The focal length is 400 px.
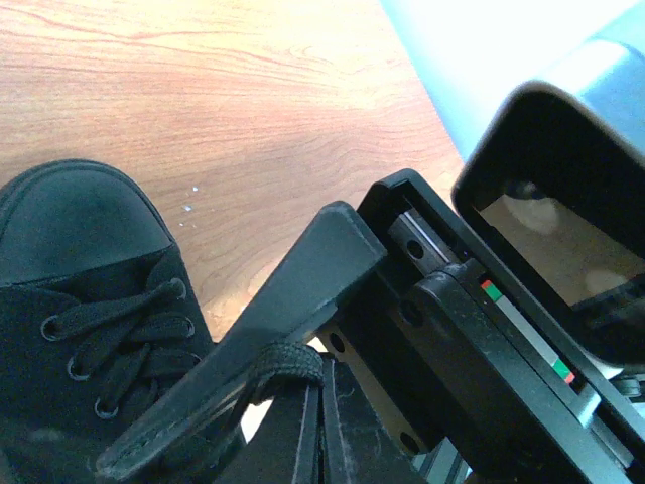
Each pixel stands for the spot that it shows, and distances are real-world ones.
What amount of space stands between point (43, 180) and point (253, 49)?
242 mm

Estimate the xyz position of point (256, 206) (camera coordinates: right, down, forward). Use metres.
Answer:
(-0.044, -0.027, 0.282)

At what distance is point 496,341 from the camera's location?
9.1cm

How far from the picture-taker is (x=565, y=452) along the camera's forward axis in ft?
0.270

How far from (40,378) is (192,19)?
0.280 metres

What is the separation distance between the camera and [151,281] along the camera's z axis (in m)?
0.164

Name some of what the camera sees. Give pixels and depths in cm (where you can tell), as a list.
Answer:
- eyelets (76, 368): 13.7 cm
- lace (287, 360)

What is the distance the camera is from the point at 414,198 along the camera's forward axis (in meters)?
0.113

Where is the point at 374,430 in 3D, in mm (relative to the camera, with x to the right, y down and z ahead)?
(9, 29, 61)

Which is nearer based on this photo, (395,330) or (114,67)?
(395,330)

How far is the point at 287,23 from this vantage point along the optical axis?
1.323ft

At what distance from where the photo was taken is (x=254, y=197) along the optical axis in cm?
28.3

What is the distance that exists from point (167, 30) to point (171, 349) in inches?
9.41

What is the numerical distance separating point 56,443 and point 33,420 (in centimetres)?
1.0

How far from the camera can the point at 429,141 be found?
56.7cm

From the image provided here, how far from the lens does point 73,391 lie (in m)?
0.134

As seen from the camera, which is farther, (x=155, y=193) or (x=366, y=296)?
(x=155, y=193)

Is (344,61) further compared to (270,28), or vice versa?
(344,61)
